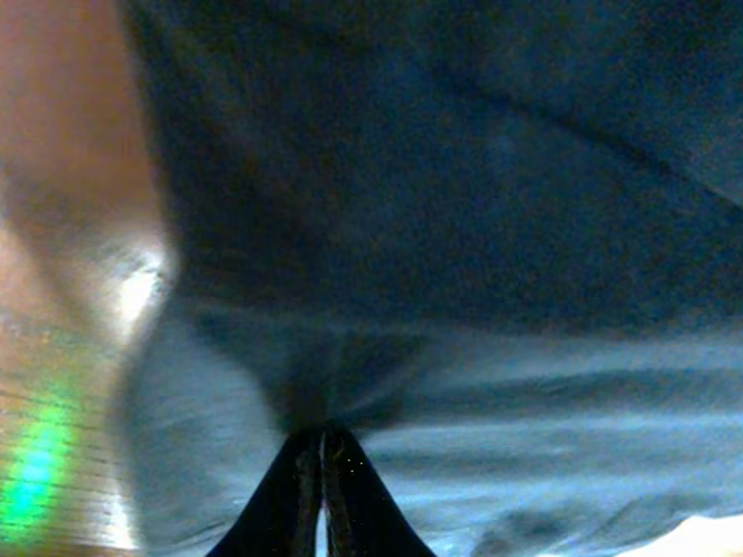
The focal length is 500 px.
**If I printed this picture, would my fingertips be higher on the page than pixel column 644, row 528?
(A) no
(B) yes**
(B)

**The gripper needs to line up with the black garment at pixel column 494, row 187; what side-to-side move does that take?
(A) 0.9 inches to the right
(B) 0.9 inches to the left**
(A)

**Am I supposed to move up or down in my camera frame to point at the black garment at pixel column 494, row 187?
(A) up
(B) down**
(A)

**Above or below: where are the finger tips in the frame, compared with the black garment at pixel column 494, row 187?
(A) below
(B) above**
(A)

